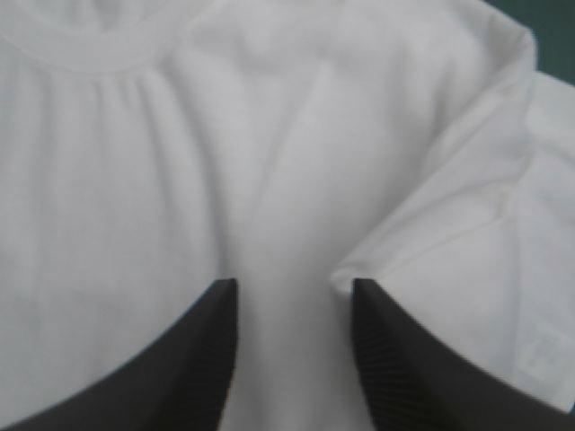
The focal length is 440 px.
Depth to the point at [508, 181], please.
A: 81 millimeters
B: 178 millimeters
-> B
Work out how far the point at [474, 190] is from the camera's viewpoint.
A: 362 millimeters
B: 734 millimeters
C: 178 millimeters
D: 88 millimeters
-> C
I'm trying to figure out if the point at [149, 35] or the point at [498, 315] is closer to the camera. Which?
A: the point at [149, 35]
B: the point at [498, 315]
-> B
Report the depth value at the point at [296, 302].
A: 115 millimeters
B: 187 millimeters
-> B
